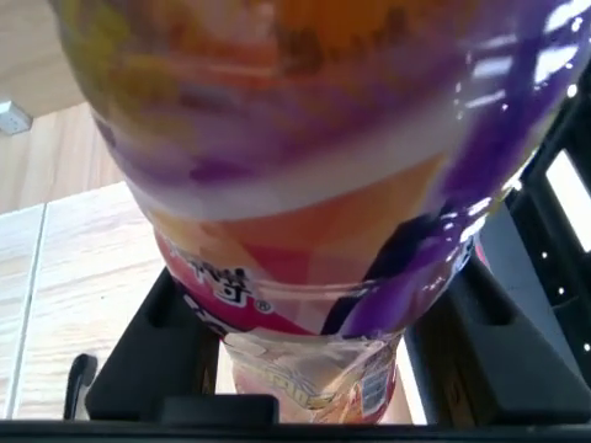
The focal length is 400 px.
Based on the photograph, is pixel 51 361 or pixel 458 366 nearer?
pixel 458 366

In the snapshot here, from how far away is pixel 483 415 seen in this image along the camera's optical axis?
69 mm

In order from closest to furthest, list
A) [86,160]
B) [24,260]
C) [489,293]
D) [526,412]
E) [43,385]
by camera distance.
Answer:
[526,412]
[489,293]
[43,385]
[24,260]
[86,160]

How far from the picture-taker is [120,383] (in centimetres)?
6.9

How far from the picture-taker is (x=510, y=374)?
69 millimetres

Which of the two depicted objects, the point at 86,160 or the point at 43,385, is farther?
the point at 86,160

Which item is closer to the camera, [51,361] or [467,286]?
[467,286]

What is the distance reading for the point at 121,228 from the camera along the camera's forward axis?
1.148 ft

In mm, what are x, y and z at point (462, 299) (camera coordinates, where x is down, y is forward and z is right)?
(16, 85, 35)

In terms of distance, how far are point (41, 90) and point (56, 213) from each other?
3.338 ft

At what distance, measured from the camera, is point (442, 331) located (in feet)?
0.28

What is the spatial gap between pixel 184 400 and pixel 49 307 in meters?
0.33

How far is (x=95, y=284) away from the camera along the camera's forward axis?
1.082 ft

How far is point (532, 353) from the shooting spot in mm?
73

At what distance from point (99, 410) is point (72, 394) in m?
0.27

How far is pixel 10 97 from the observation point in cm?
117.6

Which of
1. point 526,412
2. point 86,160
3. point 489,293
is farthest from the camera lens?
point 86,160

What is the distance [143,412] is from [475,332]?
0.06 meters

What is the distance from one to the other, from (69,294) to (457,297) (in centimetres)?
33.6

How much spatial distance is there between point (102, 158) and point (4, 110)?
35.6cm

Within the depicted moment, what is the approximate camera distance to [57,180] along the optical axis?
1165 millimetres

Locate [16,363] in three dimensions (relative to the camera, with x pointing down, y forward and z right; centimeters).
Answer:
(11.4, 31.7, -22.3)

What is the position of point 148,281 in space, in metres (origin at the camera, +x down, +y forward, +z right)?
(0.047, 0.317, -0.116)
